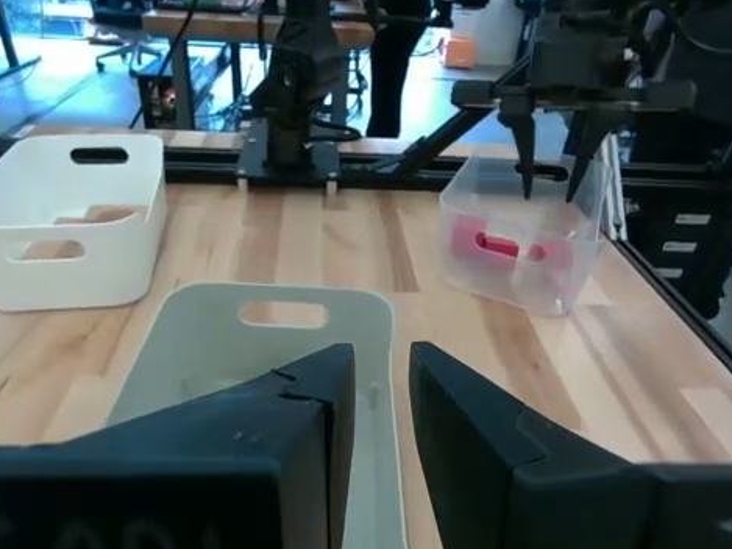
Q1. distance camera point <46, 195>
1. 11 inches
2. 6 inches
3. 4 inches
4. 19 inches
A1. 4

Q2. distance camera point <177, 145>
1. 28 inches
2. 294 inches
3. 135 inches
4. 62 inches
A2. 1

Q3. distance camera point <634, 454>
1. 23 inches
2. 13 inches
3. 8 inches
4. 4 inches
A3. 2

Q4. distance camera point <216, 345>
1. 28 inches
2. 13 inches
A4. 2

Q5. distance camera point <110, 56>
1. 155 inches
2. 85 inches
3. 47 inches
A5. 1

